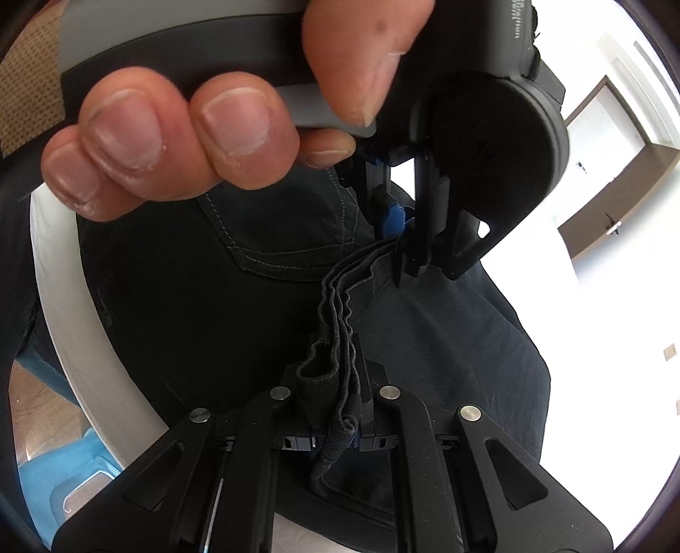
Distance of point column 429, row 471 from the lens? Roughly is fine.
5 cm
